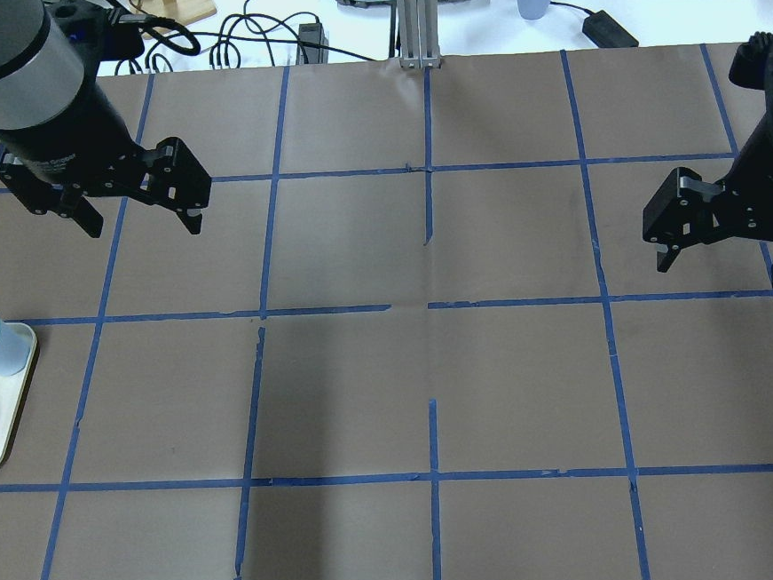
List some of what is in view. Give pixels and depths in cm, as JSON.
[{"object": "blue cup on desk", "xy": [530, 7], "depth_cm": 118.8}, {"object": "black power adapter", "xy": [312, 46], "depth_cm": 118.6}, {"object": "aluminium frame post", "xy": [418, 16], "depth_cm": 97.0}]
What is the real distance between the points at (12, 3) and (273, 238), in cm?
60.8
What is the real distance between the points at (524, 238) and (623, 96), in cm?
32.4
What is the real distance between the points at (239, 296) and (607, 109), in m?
0.654
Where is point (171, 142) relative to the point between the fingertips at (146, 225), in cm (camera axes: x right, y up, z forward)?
5.8, 4.9, -9.1
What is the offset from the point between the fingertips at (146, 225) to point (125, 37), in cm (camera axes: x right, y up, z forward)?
3.4, 11.9, -11.3
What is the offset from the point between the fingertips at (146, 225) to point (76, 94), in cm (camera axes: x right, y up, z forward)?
2.4, 6.1, -15.9
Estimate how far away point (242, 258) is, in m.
0.937
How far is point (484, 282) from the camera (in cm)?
89.5
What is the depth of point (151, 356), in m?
0.875
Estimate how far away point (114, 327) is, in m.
0.898
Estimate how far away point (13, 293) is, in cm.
93.4
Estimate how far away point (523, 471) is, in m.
0.781
